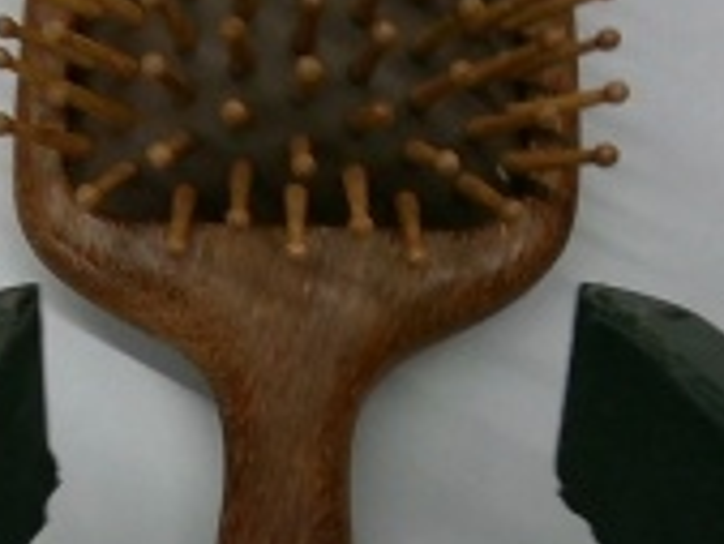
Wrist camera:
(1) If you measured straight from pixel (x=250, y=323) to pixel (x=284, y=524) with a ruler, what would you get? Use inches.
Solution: about 1.1 in
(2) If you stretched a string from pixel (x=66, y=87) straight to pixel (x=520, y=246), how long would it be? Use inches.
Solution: about 2.6 in
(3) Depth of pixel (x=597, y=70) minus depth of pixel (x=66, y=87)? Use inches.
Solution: about 1.7 in
